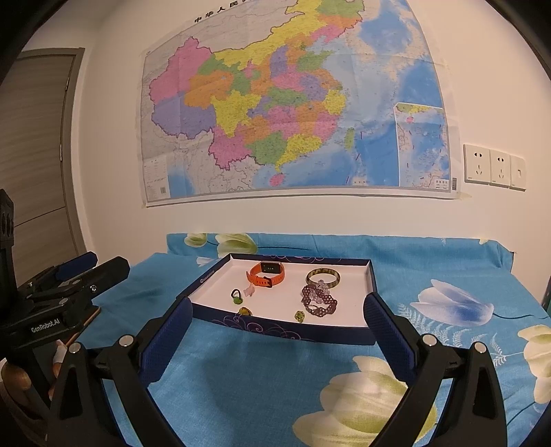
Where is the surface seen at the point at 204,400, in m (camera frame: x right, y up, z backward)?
(-0.076, -0.170, -0.162)

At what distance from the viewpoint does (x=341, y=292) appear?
33.3 cm

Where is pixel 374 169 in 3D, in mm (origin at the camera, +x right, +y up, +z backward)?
(206, 146, -400)

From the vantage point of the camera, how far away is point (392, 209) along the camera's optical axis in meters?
0.413

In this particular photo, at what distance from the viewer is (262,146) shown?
0.460 meters

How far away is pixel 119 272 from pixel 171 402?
0.500 feet

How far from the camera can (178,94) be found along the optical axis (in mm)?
476

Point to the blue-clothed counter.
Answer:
[261,374]

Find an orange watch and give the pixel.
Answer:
[265,274]

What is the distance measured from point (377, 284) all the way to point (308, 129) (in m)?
0.345

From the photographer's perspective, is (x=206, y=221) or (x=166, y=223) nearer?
(x=206, y=221)

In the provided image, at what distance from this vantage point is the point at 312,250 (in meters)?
0.472

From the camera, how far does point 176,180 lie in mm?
573

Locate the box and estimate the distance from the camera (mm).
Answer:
(292, 331), 242 mm

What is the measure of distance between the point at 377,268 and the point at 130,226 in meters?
0.888

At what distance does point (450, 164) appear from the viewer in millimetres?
329

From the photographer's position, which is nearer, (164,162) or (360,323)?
(360,323)

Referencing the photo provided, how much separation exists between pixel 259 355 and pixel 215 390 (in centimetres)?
7.2

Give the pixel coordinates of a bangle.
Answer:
(323, 276)

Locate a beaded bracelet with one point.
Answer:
[318, 304]

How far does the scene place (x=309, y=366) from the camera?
203 mm

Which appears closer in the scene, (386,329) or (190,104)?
(386,329)
